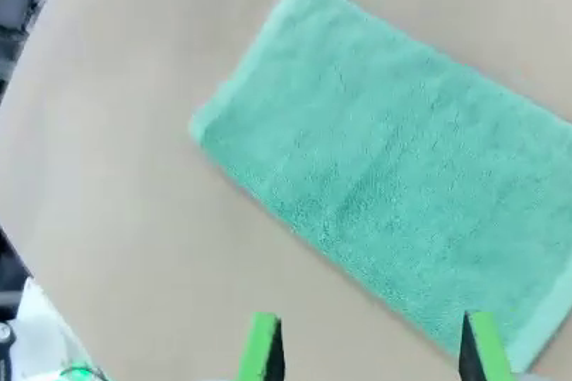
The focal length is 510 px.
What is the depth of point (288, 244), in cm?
41.1
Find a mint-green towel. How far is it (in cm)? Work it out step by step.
Position in the image: (454, 195)
Opposite edges: (344, 268), (477, 74)
Size in the image = sqrt((477 - 344)^2 + (268 - 74)^2) = 235 px
Physical size ≈ 17.3 cm
Depth = focal length * physical size / size in the image = 510 * 17.3 / 235 = 37.5 cm
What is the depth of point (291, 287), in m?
0.41
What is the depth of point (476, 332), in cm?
13.1
